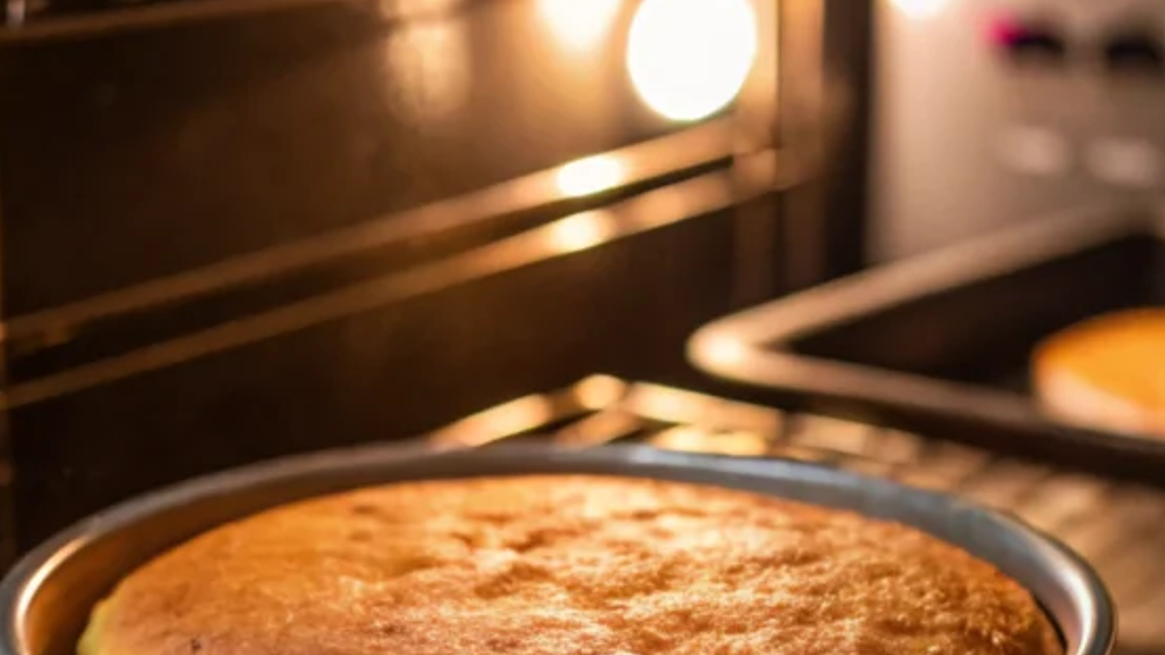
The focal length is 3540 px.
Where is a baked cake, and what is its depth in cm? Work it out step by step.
Position in the image: (559, 641)
Edge pixels: (85, 641), (1052, 641)
Apparent size = 1052 - 85 = 967 px
Physical size: about 20.5 cm
Distance = focal length * physical size / apparent size = 3540 * 20.5 / 967 = 75.0 cm
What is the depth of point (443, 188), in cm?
102.6
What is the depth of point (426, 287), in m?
1.019
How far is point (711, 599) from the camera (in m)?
0.775
